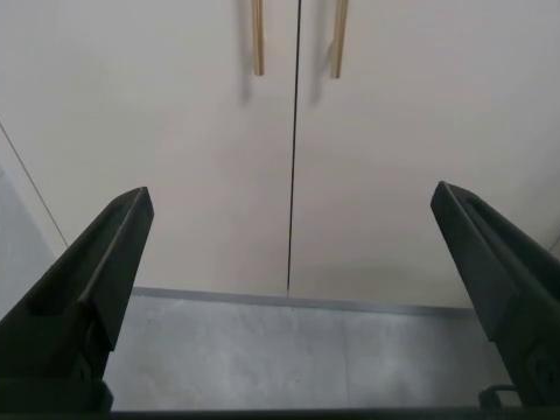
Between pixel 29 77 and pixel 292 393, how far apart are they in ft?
2.270

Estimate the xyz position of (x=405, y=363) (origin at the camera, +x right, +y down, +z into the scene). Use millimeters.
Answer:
(263, 322, 794)

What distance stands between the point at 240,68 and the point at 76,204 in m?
0.357

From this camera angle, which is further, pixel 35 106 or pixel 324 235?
pixel 324 235

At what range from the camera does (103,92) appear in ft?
1.505

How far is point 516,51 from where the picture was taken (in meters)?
0.412

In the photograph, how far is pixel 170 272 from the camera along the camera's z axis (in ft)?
2.340

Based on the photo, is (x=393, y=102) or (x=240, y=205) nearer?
(x=393, y=102)

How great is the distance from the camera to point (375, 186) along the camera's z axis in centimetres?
55.0

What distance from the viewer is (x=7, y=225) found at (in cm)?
56.7

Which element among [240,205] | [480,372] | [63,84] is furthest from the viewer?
[480,372]

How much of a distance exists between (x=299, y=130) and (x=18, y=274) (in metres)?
0.509

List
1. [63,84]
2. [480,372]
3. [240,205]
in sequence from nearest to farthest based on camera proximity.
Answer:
[63,84] < [240,205] < [480,372]

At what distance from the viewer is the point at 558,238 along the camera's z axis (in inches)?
23.93

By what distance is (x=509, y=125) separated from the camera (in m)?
0.473

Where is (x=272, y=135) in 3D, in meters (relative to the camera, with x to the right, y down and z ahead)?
(-0.010, -0.097, 0.497)

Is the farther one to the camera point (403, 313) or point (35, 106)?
point (403, 313)

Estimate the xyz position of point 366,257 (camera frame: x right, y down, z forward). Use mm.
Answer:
(152, 83, 668)

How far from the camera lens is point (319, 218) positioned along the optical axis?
0.604 metres

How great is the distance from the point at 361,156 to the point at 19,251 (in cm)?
55.8

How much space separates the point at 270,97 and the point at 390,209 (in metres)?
0.257

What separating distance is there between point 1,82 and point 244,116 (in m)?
0.302

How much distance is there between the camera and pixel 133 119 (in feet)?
1.588
